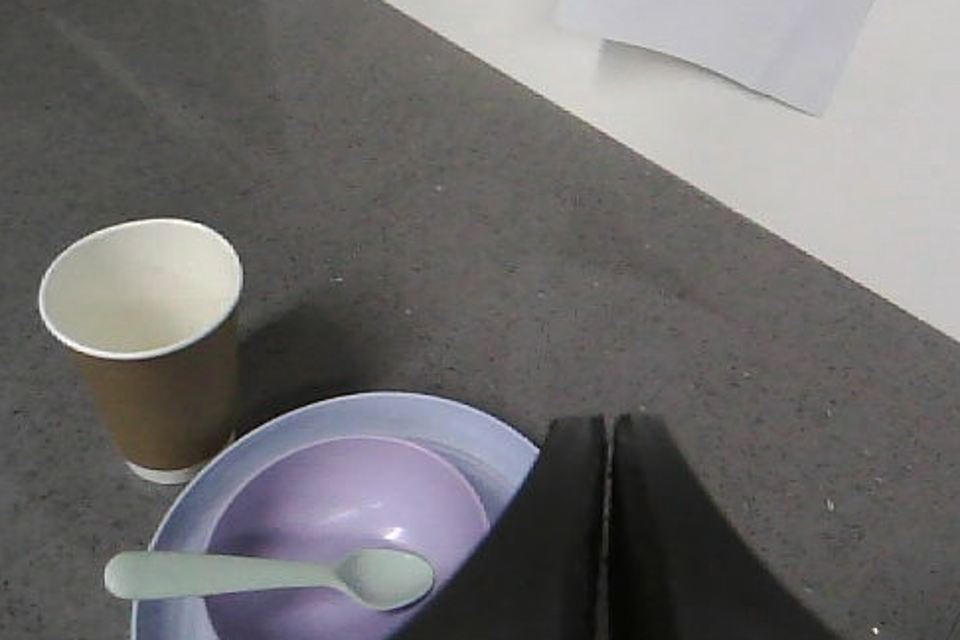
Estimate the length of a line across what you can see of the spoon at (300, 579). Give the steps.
Real span ≈ 15.9 cm
Opposite edges: (105, 579), (433, 579)
Span in the image = 433 − 105 = 328 px
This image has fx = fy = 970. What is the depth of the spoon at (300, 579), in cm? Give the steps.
Distance from the camera = focal length × real span ÷ span in the image = 970 × 15.9 ÷ 328 = 47.0 cm
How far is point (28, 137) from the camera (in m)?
0.68
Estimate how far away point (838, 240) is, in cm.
71.8
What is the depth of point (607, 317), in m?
0.66
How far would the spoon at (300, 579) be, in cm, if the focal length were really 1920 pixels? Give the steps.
Distance from the camera = focal length × real span ÷ span in the image = 1920 × 15.9 ÷ 328 = 93.1 cm
